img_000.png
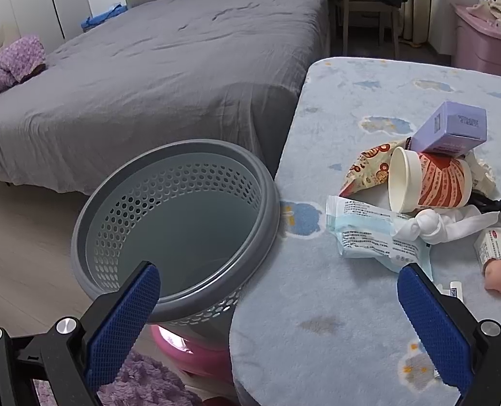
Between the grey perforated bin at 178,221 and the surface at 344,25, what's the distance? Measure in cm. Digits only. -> 153.7
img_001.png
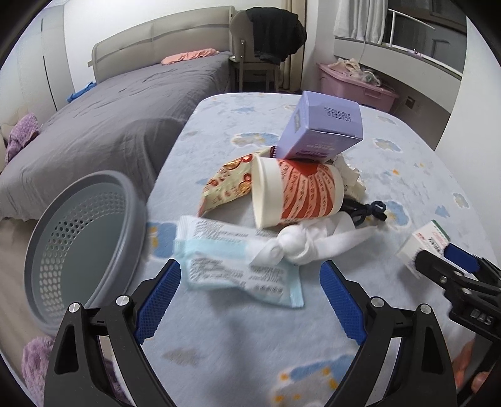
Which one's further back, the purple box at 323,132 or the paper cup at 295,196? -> paper cup
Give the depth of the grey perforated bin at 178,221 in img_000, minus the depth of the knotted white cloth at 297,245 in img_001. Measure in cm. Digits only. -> 35.0
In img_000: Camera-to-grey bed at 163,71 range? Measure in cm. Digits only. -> 60.7
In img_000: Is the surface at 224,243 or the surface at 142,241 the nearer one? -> surface at 142,241
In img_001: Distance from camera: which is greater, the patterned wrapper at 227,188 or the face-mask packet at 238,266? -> patterned wrapper
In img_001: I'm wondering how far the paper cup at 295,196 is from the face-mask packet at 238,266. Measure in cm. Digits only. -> 7.2
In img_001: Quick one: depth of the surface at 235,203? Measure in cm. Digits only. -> 22.1
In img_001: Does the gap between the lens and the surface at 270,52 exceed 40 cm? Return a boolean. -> True
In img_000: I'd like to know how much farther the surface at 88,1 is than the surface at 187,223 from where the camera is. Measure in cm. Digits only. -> 178.1
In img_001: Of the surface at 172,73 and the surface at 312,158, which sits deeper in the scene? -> surface at 172,73
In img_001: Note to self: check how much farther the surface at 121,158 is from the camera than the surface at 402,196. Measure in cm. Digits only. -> 10.2
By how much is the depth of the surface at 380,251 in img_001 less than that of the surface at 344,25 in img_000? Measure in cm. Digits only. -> 123.8
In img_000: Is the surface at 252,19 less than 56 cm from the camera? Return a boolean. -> False
